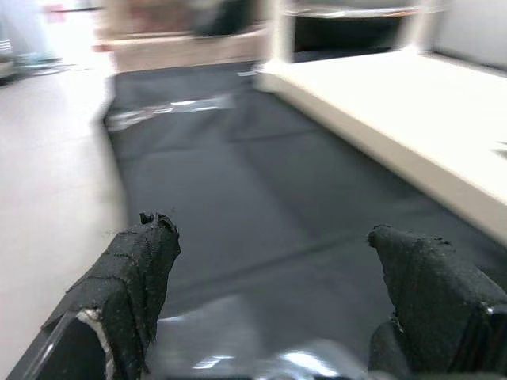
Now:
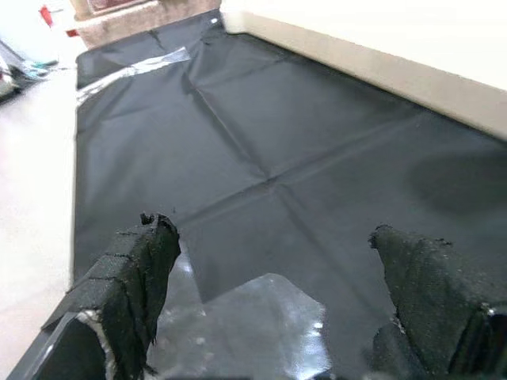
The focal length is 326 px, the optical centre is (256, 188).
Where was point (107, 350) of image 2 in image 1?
on the gripper
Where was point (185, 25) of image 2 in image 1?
[219, 72]
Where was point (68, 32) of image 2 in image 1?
[98, 47]
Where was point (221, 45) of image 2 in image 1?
[258, 102]
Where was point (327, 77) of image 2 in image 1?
[354, 158]
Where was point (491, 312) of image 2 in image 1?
on the gripper
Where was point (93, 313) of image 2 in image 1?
on the gripper
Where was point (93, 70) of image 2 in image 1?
[132, 97]
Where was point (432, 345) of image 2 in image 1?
on the gripper
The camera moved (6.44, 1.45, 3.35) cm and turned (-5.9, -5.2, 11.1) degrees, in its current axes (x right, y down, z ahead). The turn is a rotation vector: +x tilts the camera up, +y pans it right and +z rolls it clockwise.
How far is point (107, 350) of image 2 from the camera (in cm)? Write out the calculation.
In image 1: it moves with the camera, so can't triangulate
Estimated depth ≈ 6.2 cm
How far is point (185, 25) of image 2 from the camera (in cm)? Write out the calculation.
In image 1: (219, 72)
Lens distortion: small
With the camera's turn undone = (219, 72) rotated by (5.9, 5.2, -11.1) degrees = (222, 41)
Parallax in x = 222 − 185 = 37 px
Pixels from centre = 222 − 256 = -34 px
Depth = (focal length × move right − pixels from centre × move ahead) ÷ parallax = (326 × 6.44 − (-34) × 3.35) ÷ 37 = (2099.44 − (-113.9)) ÷ 37 = 2213.34 ÷ 37 = 59.8 cm
